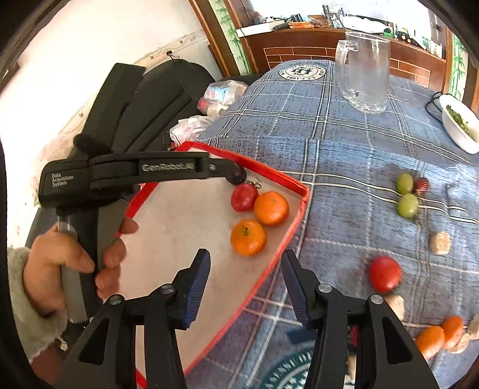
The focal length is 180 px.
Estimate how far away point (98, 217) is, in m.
0.104
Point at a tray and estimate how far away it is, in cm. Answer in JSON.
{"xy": [178, 223], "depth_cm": 22.7}
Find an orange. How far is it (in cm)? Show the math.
Location: (248, 234)
Opposite edges: (230, 237), (266, 237)
Size in the image = 266 − 230 = 36 px
True size ≈ 3.4 cm
Depth = focal length × true size / size in the image = 180 × 3.4 / 36 = 17.0 cm
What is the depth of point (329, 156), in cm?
21.7
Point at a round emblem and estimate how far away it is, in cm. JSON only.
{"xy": [300, 72], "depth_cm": 36.5}
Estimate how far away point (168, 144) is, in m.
0.825
